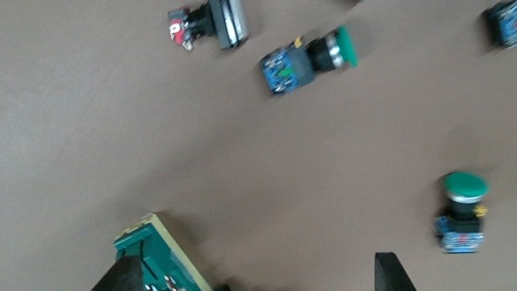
The distance from the camera to the switch at pixel (165, 275) is 38 centimeters.
The arm's lateral step to align the jaws with the switch at pixel (165, 275) is 10 centimeters to the left.
